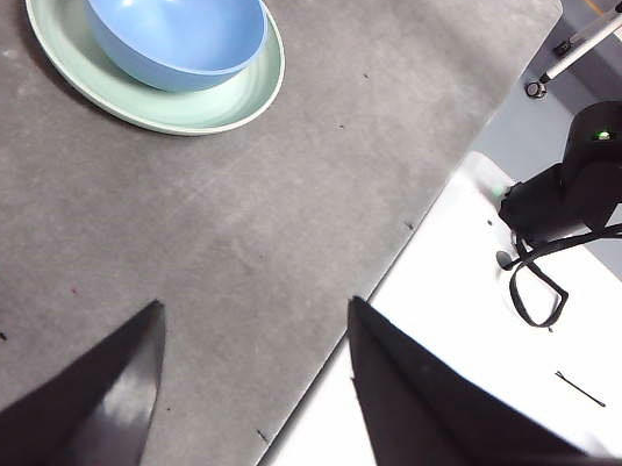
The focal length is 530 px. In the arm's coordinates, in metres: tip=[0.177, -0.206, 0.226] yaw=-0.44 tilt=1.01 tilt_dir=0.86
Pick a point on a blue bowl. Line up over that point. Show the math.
Blue bowl: at (176, 13)
Where the gripper would land: (113, 446)
Offset right in the picture ~ 0.001 m
Offset up in the picture ~ 0.325 m
Picture right, in the arm's axes = (cos(yaw), sin(yaw)) = (cos(-0.44), sin(-0.44)) = (0.905, -0.426)
Picture up, in the arm's axes = (-sin(yaw), cos(yaw)) = (0.426, 0.905)
Move = offset right * picture right + offset up * picture up = 0.001 * (0.905, -0.426) + 0.325 * (0.426, 0.905) = (0.139, 0.294) m
Target = tip + move = (0.177, -0.206) + (0.139, 0.294) = (0.316, 0.088) m
Distance to move = sqrt(0.139**2 + 0.294**2) = 0.325 m
Lined up before the move (within 0.02 m)? 0.325 >= 0.02, so no
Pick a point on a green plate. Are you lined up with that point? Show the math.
Green plate: at (220, 108)
Where the gripper would land: (113, 446)
Offset right in the picture ~ 0.046 m
Offset up in the picture ~ 0.241 m
Picture right, in the arm's axes = (cos(yaw), sin(yaw)) = (cos(-0.44), sin(-0.44)) = (0.905, -0.426)
Picture up, in the arm's axes = (-sin(yaw), cos(yaw)) = (0.426, 0.905)
Move = offset right * picture right + offset up * picture up = 0.046 * (0.905, -0.426) + 0.241 * (0.426, 0.905) = (0.144, 0.199) m
Target = tip + move = (0.177, -0.206) + (0.144, 0.199) = (0.321, -0.007) m
Distance to move = sqrt(0.144**2 + 0.199**2) = 0.246 m
Lined up (within 0.02 m)? 0.246 >= 0.02, so no
